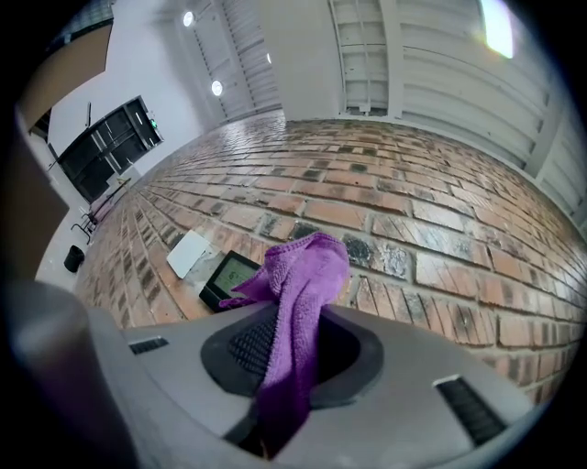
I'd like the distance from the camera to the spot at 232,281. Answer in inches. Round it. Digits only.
7

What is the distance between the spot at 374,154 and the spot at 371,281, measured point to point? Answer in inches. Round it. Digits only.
15

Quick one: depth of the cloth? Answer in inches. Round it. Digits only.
4

